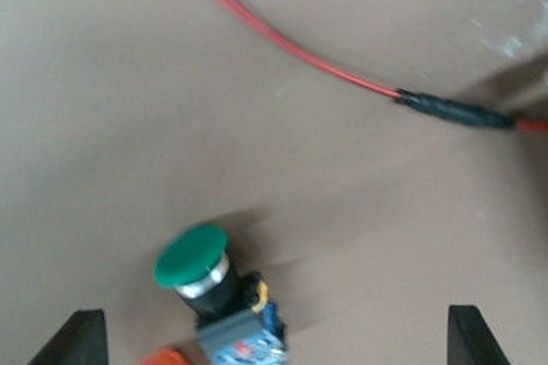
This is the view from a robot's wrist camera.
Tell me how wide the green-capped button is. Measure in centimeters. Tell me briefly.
The real width of the green-capped button is roughly 3.8 centimetres.
